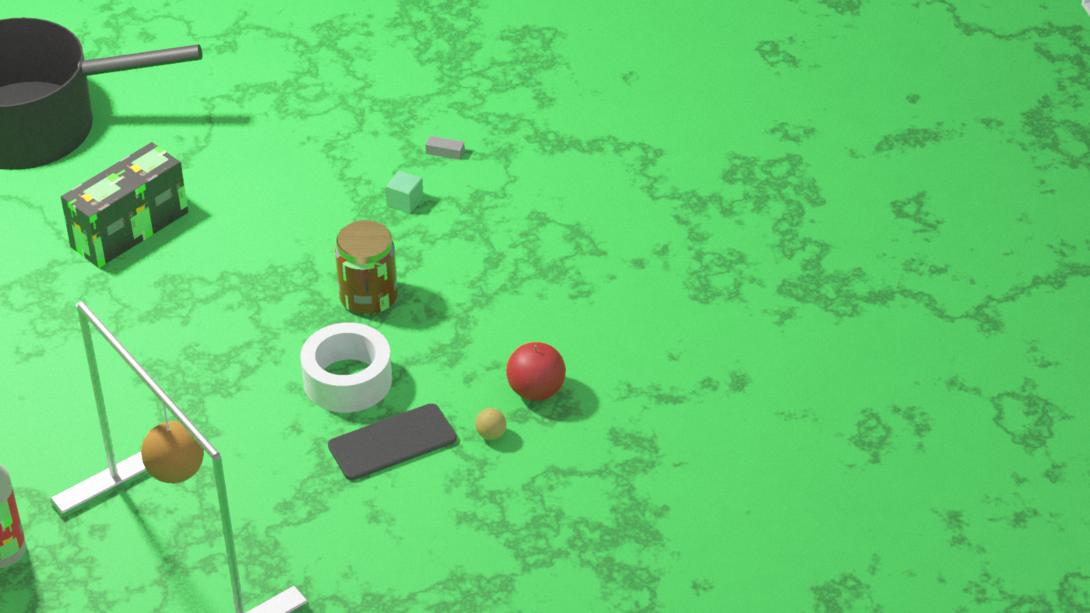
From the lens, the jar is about 3.1 m away.
